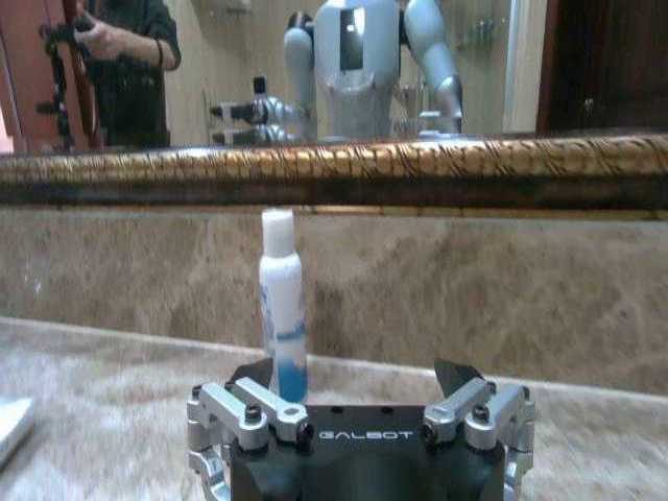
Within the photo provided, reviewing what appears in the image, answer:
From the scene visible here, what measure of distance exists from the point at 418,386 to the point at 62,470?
0.311 metres

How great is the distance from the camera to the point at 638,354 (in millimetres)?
305

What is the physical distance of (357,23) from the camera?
1.032m

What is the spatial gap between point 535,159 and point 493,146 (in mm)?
35

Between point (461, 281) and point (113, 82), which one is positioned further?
point (113, 82)

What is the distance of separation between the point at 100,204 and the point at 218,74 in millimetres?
2099

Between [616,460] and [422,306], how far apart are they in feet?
0.568

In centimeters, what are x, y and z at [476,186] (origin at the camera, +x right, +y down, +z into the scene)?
(12.8, -4.9, 30.8)

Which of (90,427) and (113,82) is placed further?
(113,82)

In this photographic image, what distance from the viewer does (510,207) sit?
0.309m

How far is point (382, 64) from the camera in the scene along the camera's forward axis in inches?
41.29

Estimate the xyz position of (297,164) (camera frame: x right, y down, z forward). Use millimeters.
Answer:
(-38, -69, 336)

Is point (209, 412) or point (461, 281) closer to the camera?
point (209, 412)

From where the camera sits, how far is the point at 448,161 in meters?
0.301

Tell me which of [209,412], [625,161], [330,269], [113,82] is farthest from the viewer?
[113,82]

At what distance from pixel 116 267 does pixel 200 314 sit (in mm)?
126

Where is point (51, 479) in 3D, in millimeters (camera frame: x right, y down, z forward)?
(-222, 130, 265)

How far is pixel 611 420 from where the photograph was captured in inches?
11.43

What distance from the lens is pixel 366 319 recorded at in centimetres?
36.3

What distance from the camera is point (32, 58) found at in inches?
71.81

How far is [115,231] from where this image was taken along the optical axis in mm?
424

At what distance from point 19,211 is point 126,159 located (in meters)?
0.205

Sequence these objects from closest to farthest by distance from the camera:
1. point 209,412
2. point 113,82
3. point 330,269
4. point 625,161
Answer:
point 209,412 → point 625,161 → point 330,269 → point 113,82
